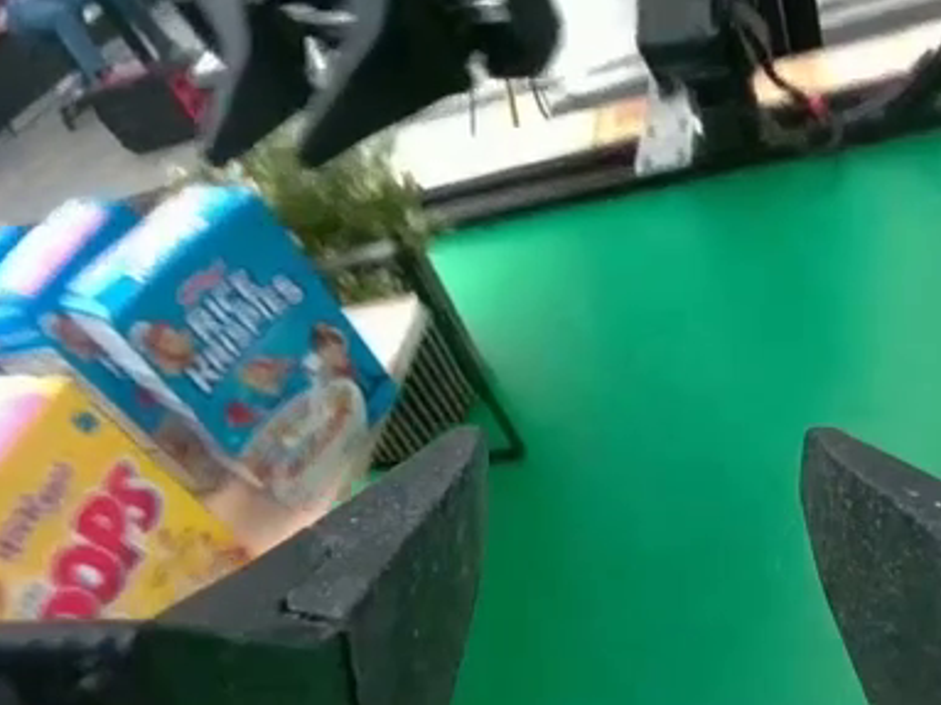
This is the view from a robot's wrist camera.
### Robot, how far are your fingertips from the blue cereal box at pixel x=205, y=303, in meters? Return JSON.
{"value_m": 0.235}

